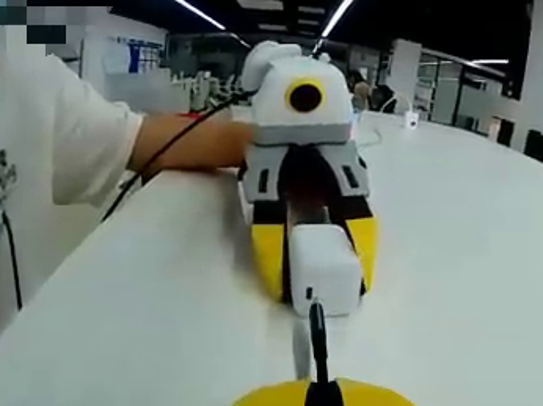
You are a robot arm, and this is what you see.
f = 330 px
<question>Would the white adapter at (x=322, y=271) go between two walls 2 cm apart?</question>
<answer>No.</answer>
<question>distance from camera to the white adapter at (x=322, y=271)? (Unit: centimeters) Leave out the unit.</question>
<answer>17.2</answer>
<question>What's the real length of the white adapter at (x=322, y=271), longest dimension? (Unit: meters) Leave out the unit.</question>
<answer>0.056</answer>
